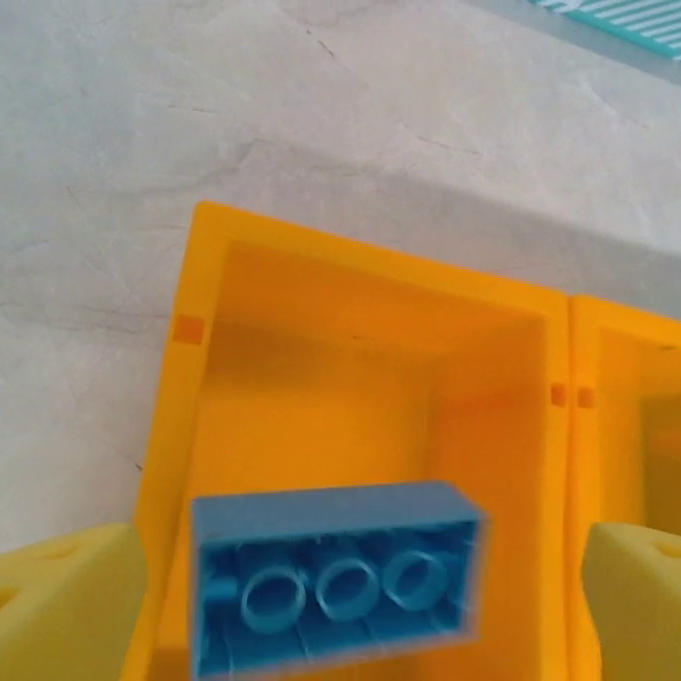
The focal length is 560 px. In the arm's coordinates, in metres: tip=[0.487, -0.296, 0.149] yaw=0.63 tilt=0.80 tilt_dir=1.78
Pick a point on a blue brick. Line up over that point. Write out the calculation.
Blue brick: at (312, 575)
Going straight down, the gripper lands at: (313, 540)
Error right in the image ≈ 0.002 m
Error up in the image ≈ -0.008 m
Image right, in the arm's axes = (cos(yaw), sin(yaw)) = (cos(0.63), sin(0.63)) = (0.808, 0.589)
Image up, in the arm's axes = (-sin(yaw), cos(yaw)) = (-0.589, 0.808)
Move = error right × image right + error up × image up = 0.002 × (0.808, 0.589) + (-0.008) × (-0.589, 0.808) = (0.006, -0.005) m
Target = tip + move = (0.487, -0.296) + (0.006, -0.005) = (0.493, -0.301) m
Distance to move = √(0.006² + (-0.005)²) = 0.008 m
Lined up before moving (within 0.02 m)? 0.008 < 0.02, so yes
